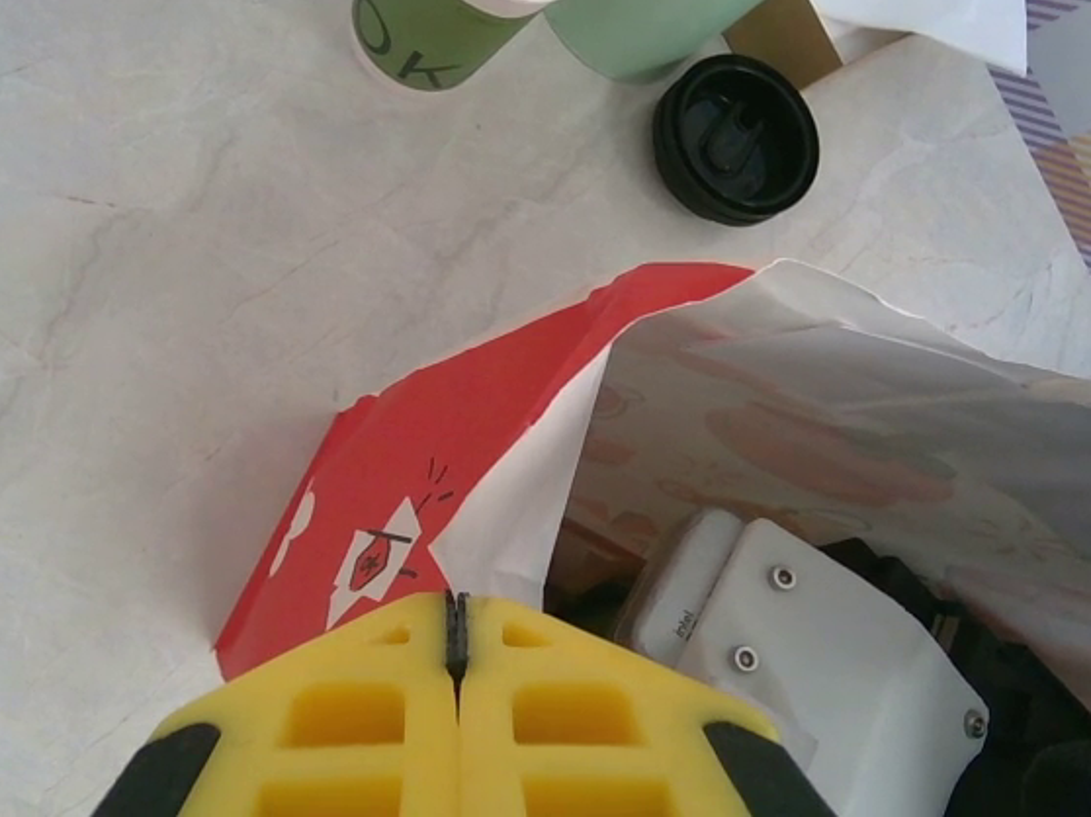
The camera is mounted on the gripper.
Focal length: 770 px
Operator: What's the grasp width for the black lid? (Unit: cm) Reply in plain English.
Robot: Measured across, the black lid comes to 8.8 centimeters.
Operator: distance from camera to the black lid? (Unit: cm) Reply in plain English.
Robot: The estimated depth of the black lid from the camera is 41.8 centimeters.
